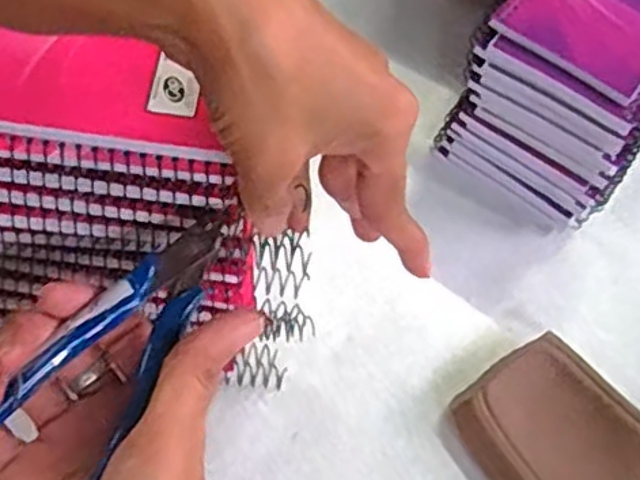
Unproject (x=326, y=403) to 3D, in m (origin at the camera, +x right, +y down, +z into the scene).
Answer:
(0.002, 0.081, 0.408)

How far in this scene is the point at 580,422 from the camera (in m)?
0.41

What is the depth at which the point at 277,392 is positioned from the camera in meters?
0.41

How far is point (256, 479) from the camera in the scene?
0.38 meters

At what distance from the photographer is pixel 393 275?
0.45m

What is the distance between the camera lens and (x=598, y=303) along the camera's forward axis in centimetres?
46.5

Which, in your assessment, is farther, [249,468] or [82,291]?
[249,468]

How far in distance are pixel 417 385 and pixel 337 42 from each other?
231mm

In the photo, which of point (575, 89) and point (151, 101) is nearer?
point (151, 101)

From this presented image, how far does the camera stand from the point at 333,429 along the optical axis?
40.3 cm

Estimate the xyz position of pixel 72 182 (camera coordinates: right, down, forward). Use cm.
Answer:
(-9.7, -2.2, 30.0)

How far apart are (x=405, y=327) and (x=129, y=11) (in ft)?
0.86

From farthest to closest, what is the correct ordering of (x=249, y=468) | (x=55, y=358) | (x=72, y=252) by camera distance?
(x=249, y=468) → (x=72, y=252) → (x=55, y=358)

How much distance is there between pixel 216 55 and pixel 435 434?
25.3 cm

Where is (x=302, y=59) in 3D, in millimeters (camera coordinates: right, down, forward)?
(-5, -55, 233)

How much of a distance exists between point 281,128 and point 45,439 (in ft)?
0.48

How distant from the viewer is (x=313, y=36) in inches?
9.16

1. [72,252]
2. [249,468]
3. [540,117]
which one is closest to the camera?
[72,252]

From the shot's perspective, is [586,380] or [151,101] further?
[586,380]

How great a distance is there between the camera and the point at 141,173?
11.78 inches

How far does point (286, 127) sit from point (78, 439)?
14.0 cm

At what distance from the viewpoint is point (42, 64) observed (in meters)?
0.30

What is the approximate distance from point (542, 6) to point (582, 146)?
0.258 ft
